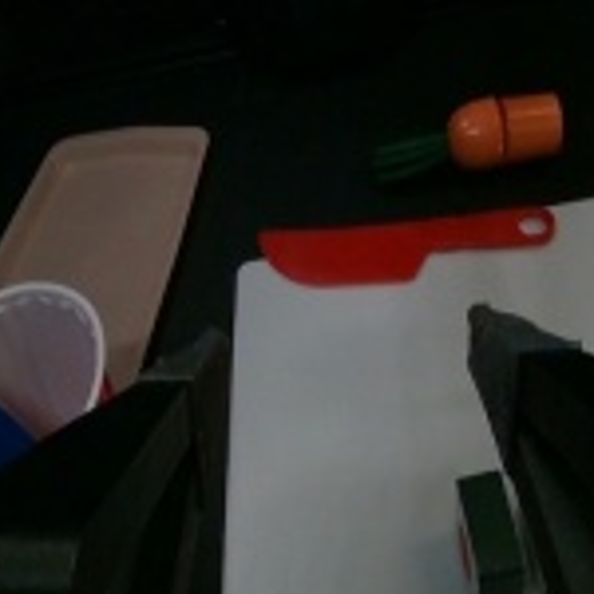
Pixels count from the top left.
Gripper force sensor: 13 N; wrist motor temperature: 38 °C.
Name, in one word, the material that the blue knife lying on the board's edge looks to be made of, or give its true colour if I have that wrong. Red
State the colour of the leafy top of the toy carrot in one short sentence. The carrot's leafy top is green.
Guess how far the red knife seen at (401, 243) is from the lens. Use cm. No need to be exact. 38 centimeters
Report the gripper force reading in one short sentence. The gripper force is 13 N.
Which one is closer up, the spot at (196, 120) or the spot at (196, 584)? The spot at (196, 584)
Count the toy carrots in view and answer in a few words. One toy carrot.
